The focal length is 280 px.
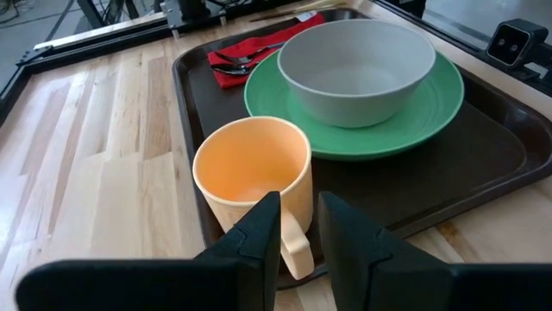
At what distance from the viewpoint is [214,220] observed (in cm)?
25.8

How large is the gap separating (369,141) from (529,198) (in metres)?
0.150

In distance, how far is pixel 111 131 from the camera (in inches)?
16.10

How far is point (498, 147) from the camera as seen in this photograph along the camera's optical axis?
0.956ft

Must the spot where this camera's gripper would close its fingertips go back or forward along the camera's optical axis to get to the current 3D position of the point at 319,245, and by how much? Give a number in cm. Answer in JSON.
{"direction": "forward", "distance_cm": 13.6}

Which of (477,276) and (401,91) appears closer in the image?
(477,276)

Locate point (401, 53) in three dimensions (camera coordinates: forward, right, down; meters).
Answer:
(0.348, 0.155, -0.131)

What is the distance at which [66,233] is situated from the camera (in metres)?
0.296

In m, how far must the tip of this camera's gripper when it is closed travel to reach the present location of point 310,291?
0.144

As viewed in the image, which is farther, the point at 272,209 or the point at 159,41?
the point at 159,41

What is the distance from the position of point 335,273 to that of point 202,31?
62.9 cm

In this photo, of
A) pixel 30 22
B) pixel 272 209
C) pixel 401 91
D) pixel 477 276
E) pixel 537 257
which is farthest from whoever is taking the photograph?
pixel 30 22

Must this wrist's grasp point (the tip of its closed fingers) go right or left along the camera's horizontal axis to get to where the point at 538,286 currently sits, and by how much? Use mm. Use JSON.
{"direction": "right", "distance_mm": 23}

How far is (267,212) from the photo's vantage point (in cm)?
8.7

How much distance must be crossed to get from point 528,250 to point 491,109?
0.170 m

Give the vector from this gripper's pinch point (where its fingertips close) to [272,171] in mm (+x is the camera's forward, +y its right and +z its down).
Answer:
(156, -15, -6)

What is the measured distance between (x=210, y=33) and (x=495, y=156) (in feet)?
1.806

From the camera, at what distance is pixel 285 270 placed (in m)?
0.226

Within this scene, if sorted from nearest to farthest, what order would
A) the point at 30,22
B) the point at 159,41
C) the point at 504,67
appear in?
the point at 504,67 → the point at 159,41 → the point at 30,22

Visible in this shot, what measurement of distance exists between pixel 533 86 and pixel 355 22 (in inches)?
9.32

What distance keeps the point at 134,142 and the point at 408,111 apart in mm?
360

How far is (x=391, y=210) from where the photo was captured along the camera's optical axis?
0.853 ft

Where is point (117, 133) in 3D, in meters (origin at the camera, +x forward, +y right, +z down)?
(0.404, -0.233, -0.036)

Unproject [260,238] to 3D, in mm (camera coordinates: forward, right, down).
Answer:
(73, -5, 21)

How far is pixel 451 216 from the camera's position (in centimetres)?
23.1

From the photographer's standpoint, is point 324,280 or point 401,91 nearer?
point 324,280

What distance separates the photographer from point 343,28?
37.5 cm
